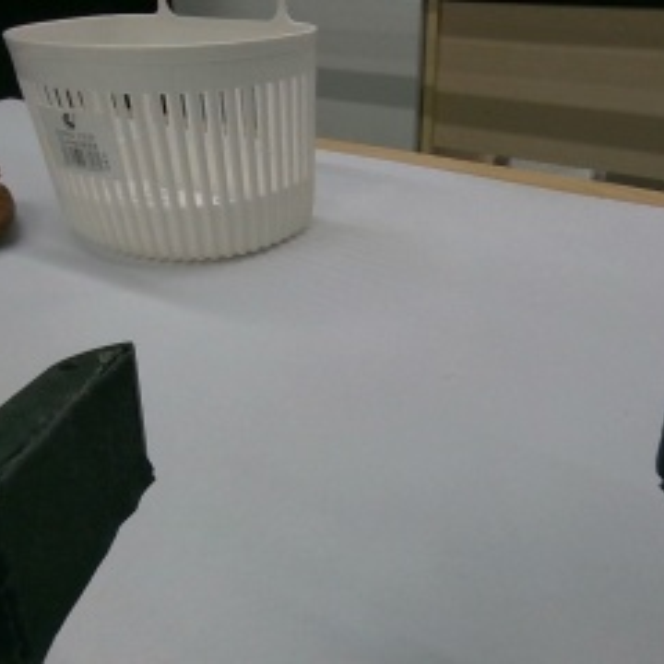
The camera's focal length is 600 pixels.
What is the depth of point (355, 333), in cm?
24.8
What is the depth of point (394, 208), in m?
0.37
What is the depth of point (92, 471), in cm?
7.7
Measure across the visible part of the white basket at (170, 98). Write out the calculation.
Actual size ≈ 13.2 cm
Edges: (37, 130), (311, 130)
Size in the image = 311 - 37 = 274 px
